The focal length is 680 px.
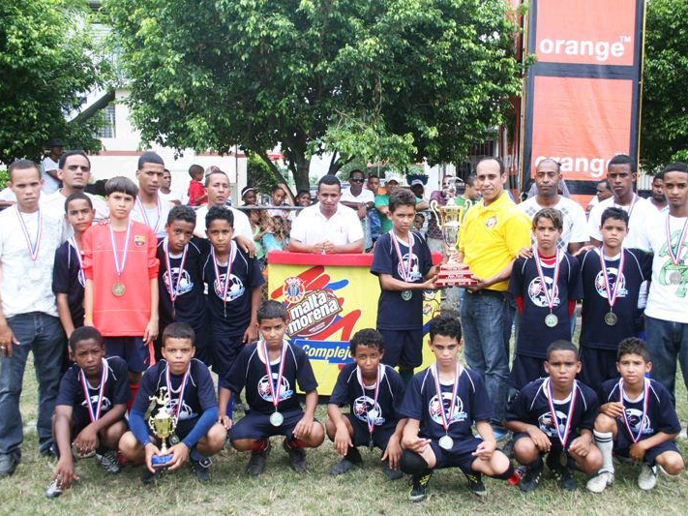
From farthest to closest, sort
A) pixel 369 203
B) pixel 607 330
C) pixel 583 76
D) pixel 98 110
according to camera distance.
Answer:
pixel 98 110 > pixel 583 76 > pixel 369 203 > pixel 607 330

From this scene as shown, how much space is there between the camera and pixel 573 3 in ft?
40.0

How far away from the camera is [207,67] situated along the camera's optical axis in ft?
42.8

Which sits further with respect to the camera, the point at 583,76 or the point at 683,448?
the point at 583,76

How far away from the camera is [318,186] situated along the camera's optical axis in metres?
5.93

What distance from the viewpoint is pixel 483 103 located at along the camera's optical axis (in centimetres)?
1419

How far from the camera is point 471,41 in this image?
43.1 ft

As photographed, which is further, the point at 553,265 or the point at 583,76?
the point at 583,76

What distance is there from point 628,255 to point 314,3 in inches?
364

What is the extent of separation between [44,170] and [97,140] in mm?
5838

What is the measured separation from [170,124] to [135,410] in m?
10.4

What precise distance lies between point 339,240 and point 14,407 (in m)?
2.79

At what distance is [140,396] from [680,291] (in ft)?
11.5

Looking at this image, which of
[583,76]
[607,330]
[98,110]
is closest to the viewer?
[607,330]

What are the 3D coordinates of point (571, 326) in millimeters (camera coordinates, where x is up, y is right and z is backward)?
(-468, 1547, -4586)

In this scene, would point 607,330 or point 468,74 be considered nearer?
point 607,330

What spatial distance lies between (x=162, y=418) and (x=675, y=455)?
10.2 feet

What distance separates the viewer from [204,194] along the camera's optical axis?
1083cm

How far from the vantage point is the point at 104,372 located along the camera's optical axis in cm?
445

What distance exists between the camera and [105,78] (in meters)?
16.5

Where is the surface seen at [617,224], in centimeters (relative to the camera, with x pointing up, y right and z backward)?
(22, 182, -447)

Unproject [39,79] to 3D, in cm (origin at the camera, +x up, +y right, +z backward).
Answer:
(366, -627, -1413)

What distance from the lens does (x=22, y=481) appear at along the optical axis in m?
4.38
